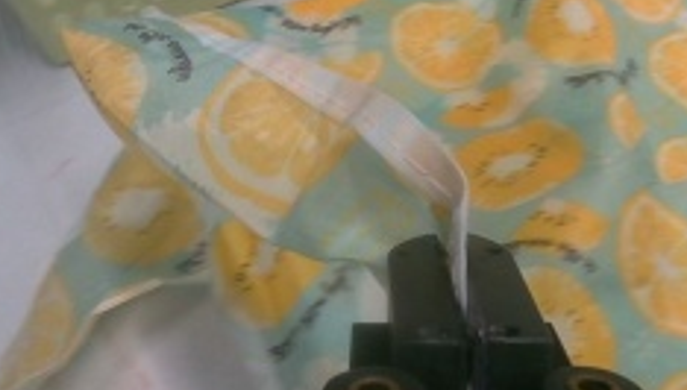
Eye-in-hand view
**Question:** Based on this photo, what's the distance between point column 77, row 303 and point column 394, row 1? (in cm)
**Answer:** 18.8

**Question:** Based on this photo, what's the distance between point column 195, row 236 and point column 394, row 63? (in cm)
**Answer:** 11.6

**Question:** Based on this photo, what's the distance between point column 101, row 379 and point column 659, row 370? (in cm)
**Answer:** 18.0

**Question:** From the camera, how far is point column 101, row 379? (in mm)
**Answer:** 214

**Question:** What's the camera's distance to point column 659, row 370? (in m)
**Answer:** 0.186

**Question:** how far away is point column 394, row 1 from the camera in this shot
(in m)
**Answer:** 0.301

